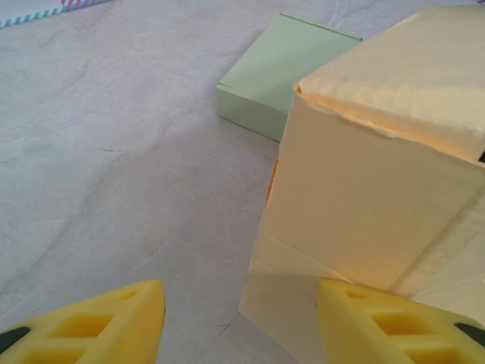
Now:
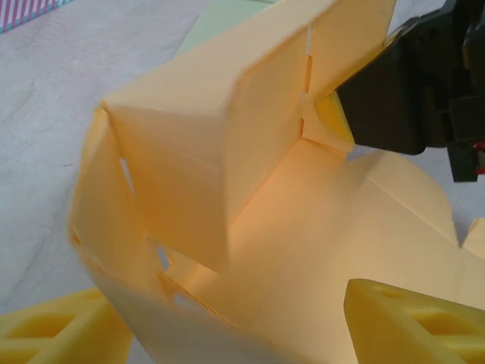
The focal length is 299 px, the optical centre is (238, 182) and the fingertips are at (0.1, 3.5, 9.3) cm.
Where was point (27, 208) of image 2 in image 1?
[61, 185]
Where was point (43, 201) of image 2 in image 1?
[77, 181]
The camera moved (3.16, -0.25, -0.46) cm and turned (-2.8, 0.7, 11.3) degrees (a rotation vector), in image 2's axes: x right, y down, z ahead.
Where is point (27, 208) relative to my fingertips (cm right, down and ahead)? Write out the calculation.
Match in image 1: (61, 185)
Lens distortion: small
Without the rotation = (61, 185) rotated by (2.8, -0.7, -11.3) degrees = (59, 206)
Parallax in x = 59 - 27 = 32 px
Pixels from centre = 59 - 238 = -179 px
Depth = (focal length * move right - pixels from centre * move ahead) / parallax = (299 * 3.16 - (-179) * (-0.46)) / 32 = (944.84 - 82.34) / 32 = 862.5 / 32 = 27.0 cm
Right of the camera: about -19.3 cm
Down from the camera: about 2.3 cm
Offset = (right, down, depth) - fingertips = (-19.3, 2.3, 27.0) - (0.1, 3.5, 9.3) = (-19.4, -1.2, 17.7) cm
Would closing now pinch that exact spot? no
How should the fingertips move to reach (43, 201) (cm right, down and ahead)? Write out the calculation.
Match in image 1: (77, 181)
Lens distortion: small
Without the rotation = (77, 181) rotated by (2.8, -0.7, -11.3) degrees = (74, 199)
Parallax in x = 74 - 43 = 31 px
Pixels from centre = 74 - 238 = -164 px
Depth = (focal length * move right - pixels from centre * move ahead) / parallax = (299 * 3.16 - (-164) * (-0.46)) / 31 = (944.84 - 75.44) / 31 = 869.4 / 31 = 28.0 cm
Right of the camera: about -18.5 cm
Down from the camera: about 1.7 cm
Offset = (right, down, depth) - fingertips = (-18.5, 1.7, 28.0) - (0.1, 3.5, 9.3) = (-18.6, -1.8, 18.7) cm
Would closing now pinch that exact spot? no
